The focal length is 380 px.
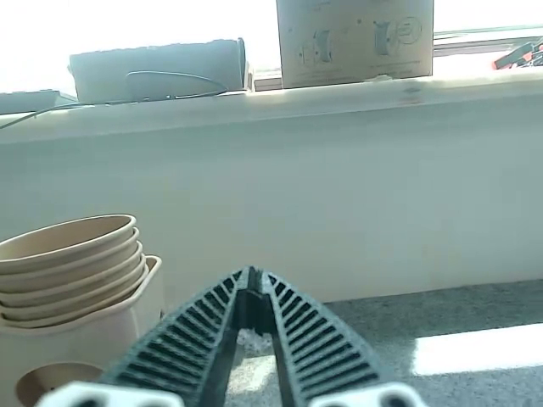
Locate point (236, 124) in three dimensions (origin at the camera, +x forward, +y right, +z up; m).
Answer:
(0.457, -0.053, 0.095)

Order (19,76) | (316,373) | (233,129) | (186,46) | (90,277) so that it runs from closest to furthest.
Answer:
(316,373) → (90,277) → (186,46) → (233,129) → (19,76)

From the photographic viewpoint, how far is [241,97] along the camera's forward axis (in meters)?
0.415

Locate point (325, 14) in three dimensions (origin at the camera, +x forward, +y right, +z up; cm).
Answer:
(46.6, 5.4, 23.0)

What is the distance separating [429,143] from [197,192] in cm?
29.3

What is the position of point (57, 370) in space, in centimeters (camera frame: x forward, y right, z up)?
(19.0, -11.1, -8.3)

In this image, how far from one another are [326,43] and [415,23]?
0.108 m

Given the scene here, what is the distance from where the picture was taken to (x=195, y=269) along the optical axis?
0.495 m

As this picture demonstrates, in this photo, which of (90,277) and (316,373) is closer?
(316,373)

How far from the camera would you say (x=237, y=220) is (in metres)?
0.483

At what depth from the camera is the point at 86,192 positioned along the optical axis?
467mm

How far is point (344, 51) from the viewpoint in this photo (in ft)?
1.568

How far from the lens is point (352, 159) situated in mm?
472

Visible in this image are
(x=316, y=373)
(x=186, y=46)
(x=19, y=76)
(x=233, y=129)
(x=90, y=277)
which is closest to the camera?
(x=316, y=373)

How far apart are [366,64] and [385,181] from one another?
15.0cm

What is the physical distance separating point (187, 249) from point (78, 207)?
0.140 meters

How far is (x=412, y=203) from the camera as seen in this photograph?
489 millimetres

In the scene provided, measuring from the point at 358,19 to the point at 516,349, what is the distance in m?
0.403

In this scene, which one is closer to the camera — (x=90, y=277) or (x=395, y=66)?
(x=90, y=277)

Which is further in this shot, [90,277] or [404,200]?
[404,200]

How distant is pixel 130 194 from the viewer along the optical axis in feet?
1.542

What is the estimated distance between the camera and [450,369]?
0.359 meters

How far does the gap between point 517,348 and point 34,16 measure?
0.946 m
